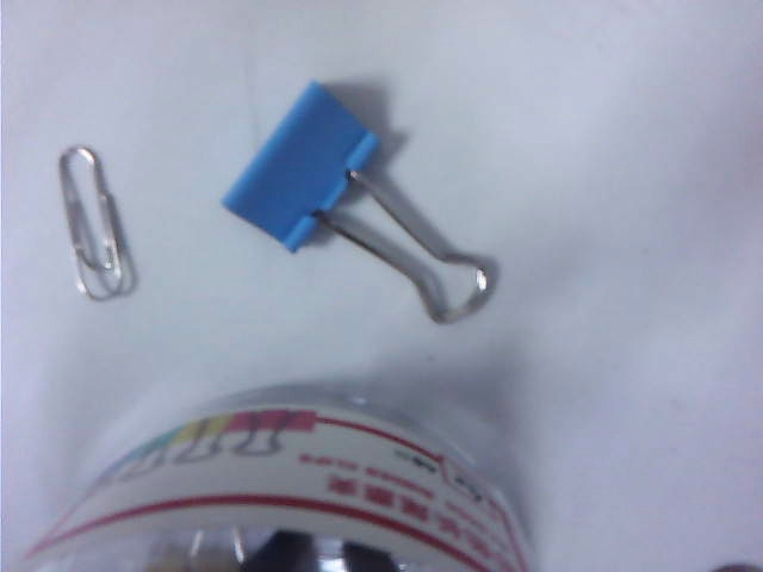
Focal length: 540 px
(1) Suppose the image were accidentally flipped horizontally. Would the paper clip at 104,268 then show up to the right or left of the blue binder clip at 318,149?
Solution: right
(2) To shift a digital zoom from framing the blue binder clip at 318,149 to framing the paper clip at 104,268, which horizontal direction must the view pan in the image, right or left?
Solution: left
